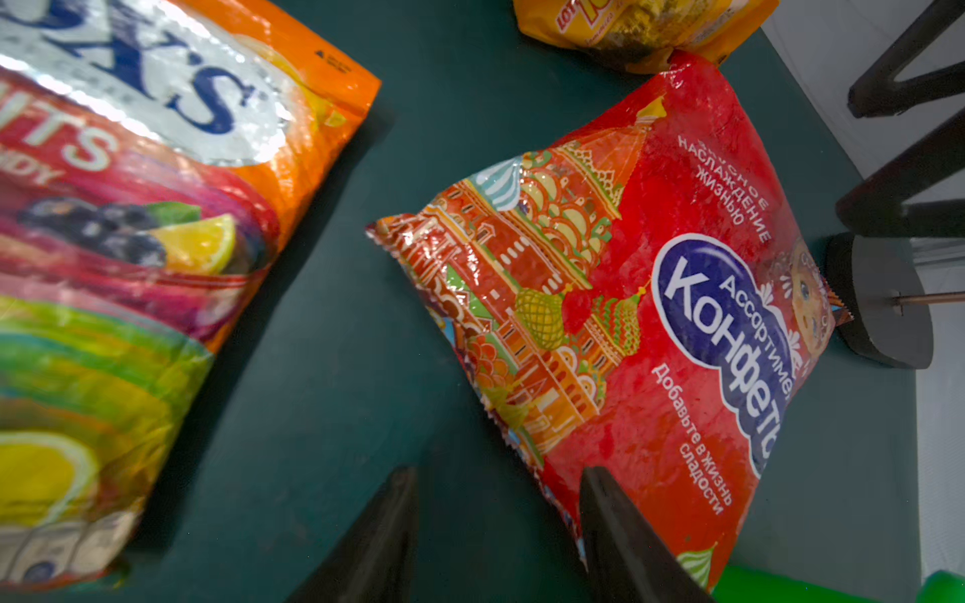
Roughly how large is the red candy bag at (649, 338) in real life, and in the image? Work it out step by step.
Physical size ~ 18.4 cm
Opposite edges: (544, 150), (746, 512)
Apparent size = sqrt((746 - 544)**2 + (512 - 150)**2) = 415 px
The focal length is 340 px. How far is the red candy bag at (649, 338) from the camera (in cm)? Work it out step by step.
Depth = focal length * physical size / apparent size = 340 * 18.4 / 415 = 15.1 cm
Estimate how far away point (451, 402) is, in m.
0.150
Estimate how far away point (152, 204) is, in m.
0.087
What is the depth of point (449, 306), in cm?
12.6
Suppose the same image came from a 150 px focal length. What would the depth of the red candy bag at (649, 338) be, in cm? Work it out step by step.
Depth = focal length * physical size / apparent size = 150 * 18.4 / 415 = 6.7 cm
